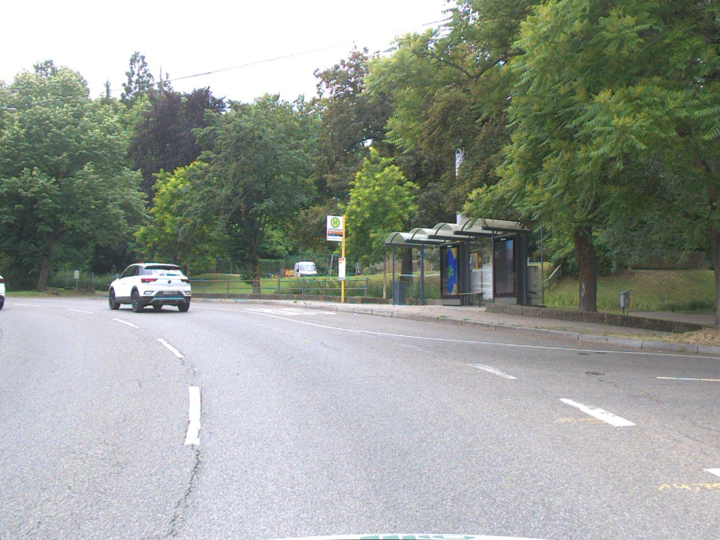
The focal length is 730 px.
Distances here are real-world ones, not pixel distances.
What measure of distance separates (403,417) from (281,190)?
31.3m

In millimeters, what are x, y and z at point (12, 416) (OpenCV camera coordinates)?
(-3706, 1486, 7873)

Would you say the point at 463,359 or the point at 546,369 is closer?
the point at 546,369

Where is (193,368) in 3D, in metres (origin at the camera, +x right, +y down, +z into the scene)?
(-2.55, 1.44, 11.22)

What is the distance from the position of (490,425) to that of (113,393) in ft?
15.4

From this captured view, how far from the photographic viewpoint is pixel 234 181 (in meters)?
37.2

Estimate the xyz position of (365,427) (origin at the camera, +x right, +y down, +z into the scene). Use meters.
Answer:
(0.06, 1.50, 7.25)

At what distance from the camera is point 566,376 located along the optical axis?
1020 centimetres

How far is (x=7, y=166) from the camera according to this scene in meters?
43.5

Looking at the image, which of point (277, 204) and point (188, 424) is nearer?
point (188, 424)

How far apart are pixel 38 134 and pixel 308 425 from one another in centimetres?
4241

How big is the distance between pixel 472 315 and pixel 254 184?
2001 centimetres

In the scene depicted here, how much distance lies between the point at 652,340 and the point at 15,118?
134 ft

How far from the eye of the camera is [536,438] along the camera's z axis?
6660 mm

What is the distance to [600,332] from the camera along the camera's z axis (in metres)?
15.6

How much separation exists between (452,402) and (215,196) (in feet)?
115

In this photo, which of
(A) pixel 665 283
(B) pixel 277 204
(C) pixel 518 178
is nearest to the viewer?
(C) pixel 518 178

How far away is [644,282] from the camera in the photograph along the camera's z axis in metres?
44.8

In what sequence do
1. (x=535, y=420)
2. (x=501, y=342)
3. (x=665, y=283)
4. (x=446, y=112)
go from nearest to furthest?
(x=535, y=420), (x=501, y=342), (x=446, y=112), (x=665, y=283)

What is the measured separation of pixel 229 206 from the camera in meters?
39.0

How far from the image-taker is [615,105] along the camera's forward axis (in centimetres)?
1080

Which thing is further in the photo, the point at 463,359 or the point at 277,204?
the point at 277,204

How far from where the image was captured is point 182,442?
259 inches
